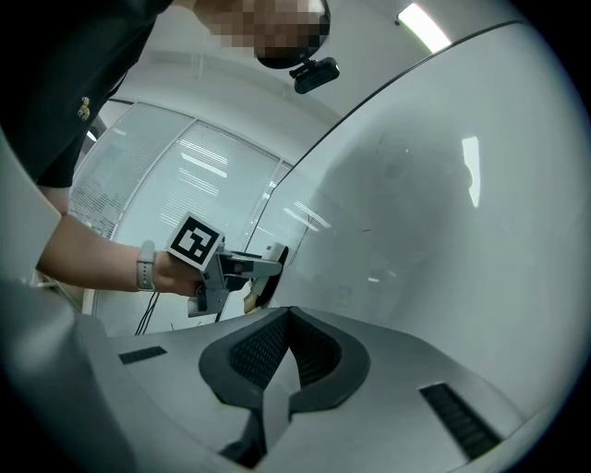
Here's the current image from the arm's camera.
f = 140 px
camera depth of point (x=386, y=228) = 11.4 centimetres.
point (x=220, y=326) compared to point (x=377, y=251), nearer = Point (x=220, y=326).
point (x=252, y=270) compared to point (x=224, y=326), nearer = Point (x=224, y=326).
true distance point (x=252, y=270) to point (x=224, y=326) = 16.6 centimetres.
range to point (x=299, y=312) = 9.1 centimetres.
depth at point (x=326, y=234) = 19.4 centimetres.
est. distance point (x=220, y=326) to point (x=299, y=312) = 5.3 centimetres.
